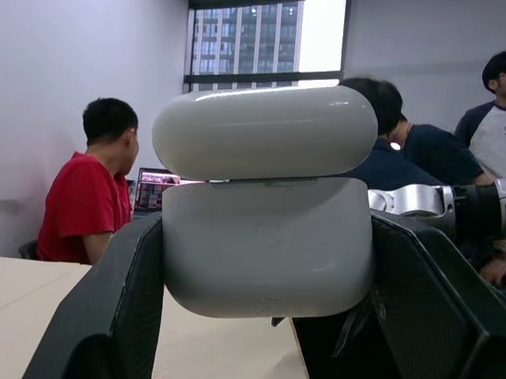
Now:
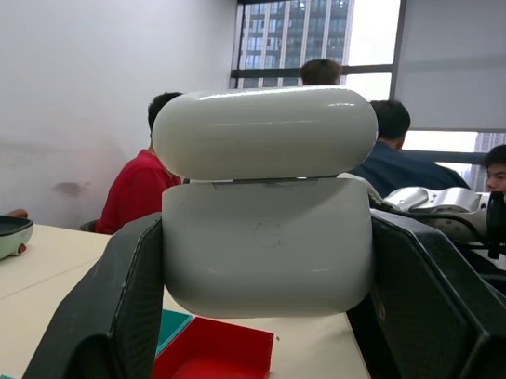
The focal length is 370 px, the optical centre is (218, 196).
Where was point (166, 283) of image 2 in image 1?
on the gripper
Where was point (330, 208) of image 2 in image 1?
moved
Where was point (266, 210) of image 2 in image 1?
moved
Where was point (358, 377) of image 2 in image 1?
out of view
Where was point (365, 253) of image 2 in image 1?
on the gripper
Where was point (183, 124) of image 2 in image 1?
moved
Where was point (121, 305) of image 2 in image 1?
on the gripper
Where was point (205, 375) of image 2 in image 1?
out of view
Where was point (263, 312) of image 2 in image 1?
on the gripper
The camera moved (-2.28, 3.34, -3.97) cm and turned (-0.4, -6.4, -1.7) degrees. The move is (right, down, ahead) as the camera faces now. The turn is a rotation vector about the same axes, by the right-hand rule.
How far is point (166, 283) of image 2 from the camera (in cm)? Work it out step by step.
In image 1: it moves with the camera, so can't triangulate
Estimated depth: about 9.4 cm
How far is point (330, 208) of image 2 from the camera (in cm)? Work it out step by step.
In image 1: it moved, so can't triangulate
Estimated depth: about 8.5 cm
